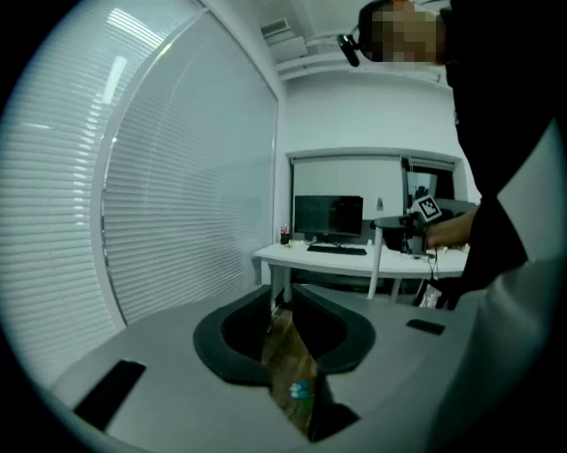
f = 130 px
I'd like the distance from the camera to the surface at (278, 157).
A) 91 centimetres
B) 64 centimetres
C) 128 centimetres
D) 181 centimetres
C
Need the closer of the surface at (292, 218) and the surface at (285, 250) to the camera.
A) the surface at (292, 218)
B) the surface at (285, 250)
B
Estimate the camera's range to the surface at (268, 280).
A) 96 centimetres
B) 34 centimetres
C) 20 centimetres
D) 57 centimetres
A
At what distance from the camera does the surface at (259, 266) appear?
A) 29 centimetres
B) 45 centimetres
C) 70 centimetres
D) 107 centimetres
D
